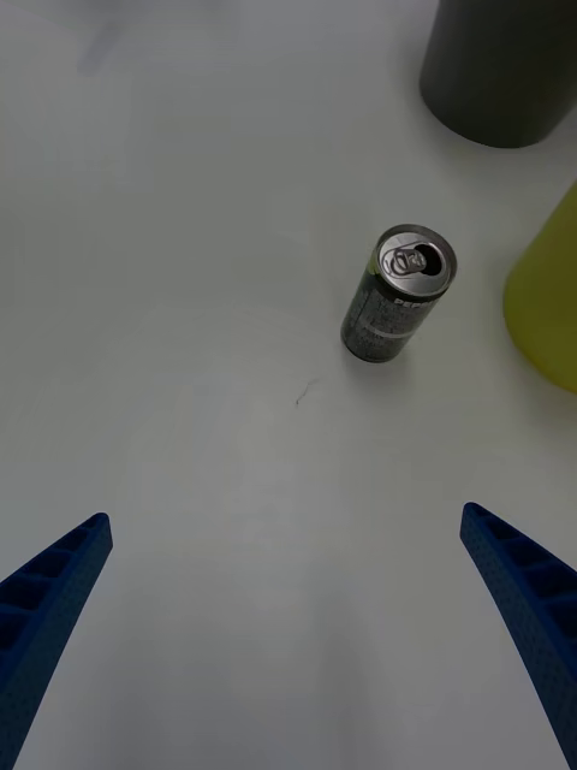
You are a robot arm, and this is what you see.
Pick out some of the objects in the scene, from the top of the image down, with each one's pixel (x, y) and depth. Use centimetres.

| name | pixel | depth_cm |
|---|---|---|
| dark gray cup | [494, 72] | 40.9 |
| black soda can | [410, 267] | 28.3 |
| yellow cup | [540, 292] | 34.9 |

